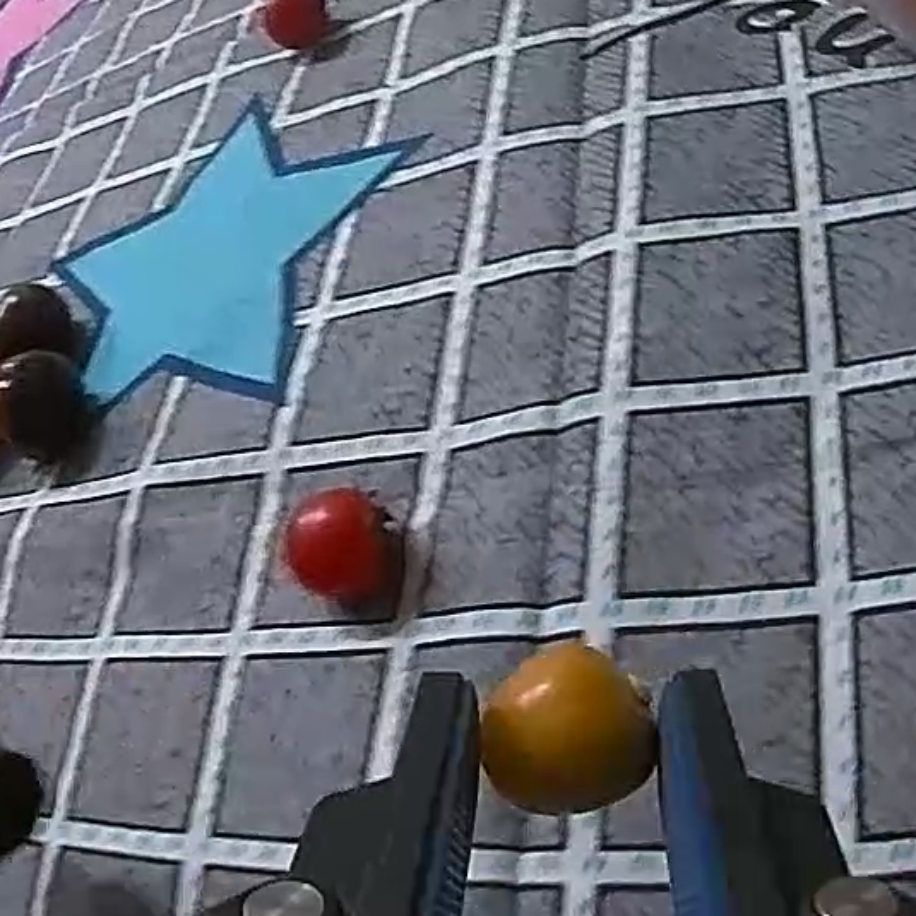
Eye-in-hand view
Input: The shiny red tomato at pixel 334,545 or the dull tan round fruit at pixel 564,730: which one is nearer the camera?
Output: The dull tan round fruit
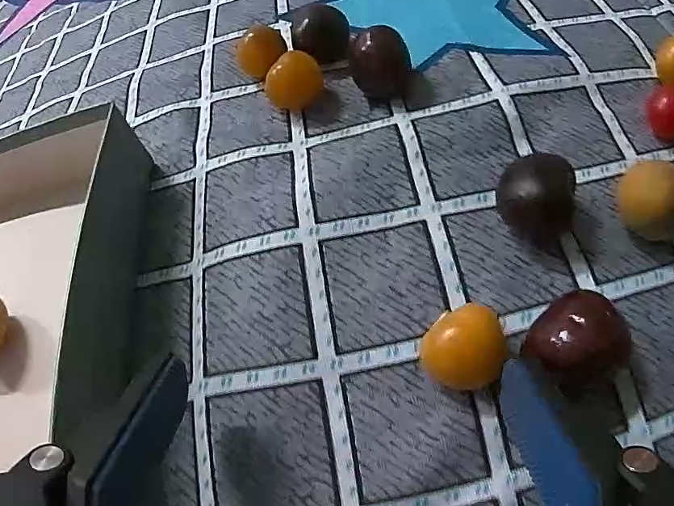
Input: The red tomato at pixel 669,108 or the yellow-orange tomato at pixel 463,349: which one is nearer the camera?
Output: The yellow-orange tomato
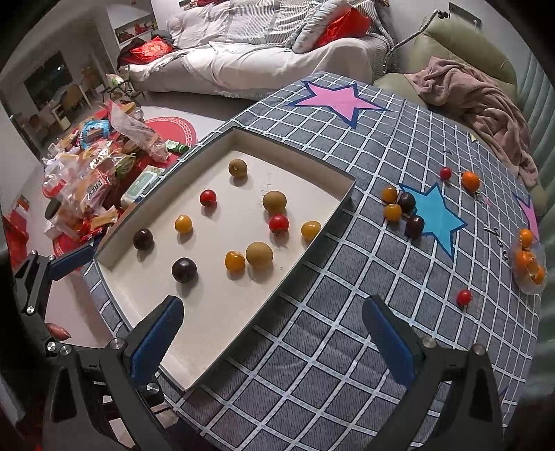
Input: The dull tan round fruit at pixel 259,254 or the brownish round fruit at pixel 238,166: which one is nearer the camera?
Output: The dull tan round fruit
